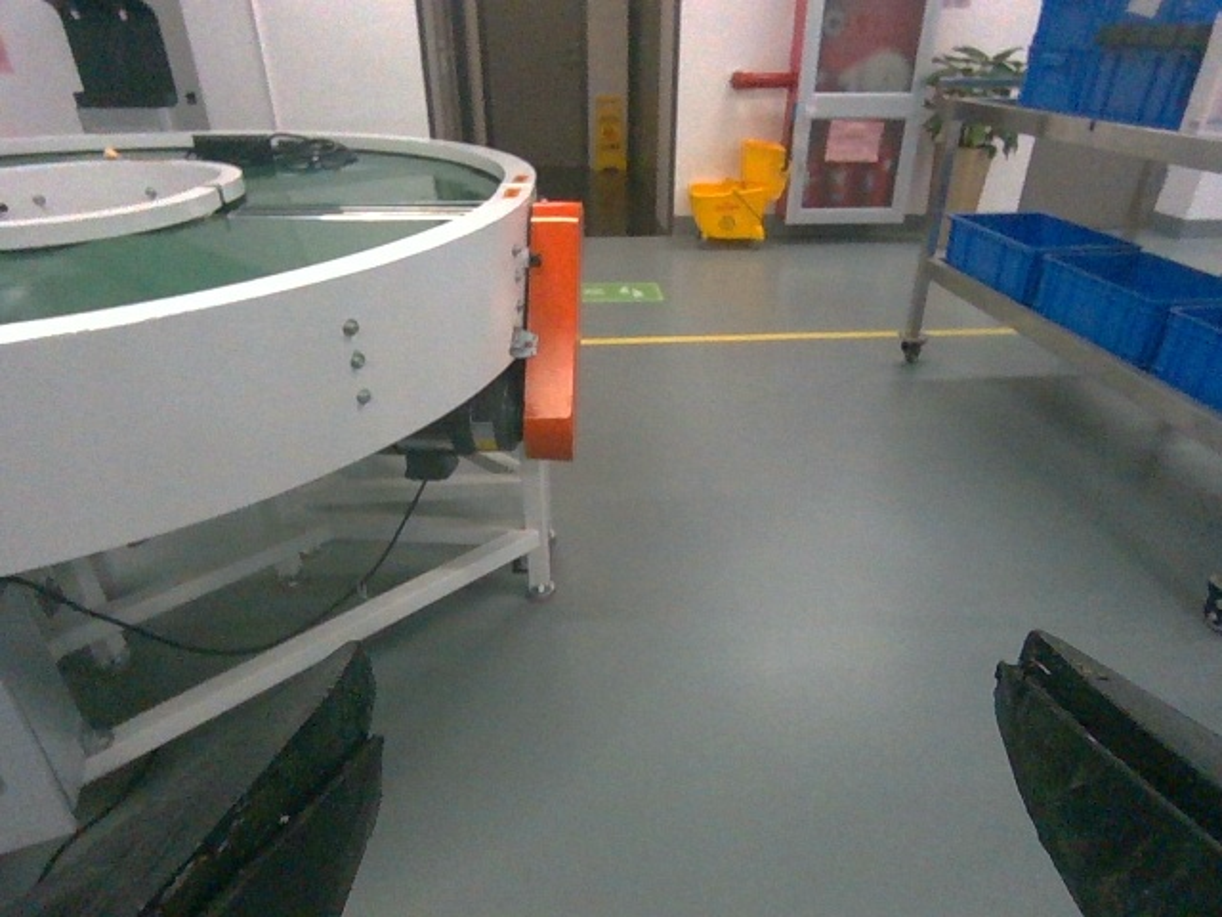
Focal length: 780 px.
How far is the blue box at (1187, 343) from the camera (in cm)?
171.4
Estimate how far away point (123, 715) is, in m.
1.37
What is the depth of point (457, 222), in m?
1.10
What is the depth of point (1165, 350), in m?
1.75
